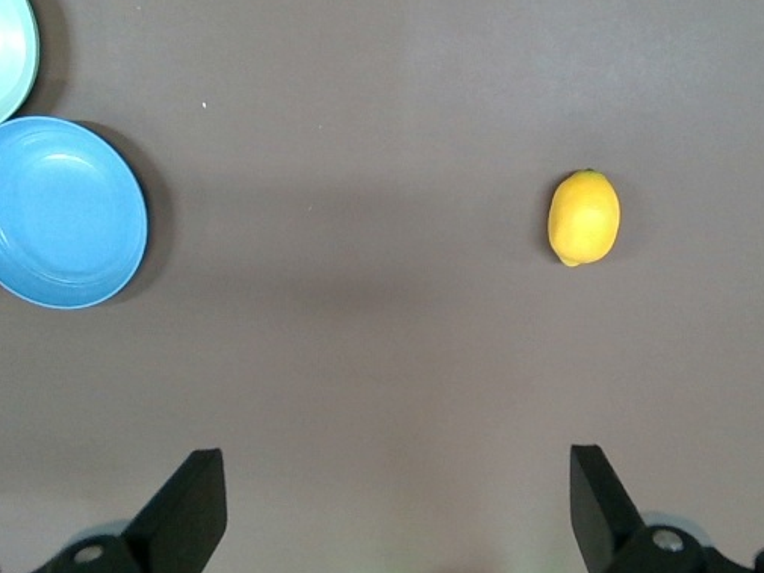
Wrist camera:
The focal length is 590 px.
The lemon is to the right of the end effector, true? Reply YES or NO.
YES.
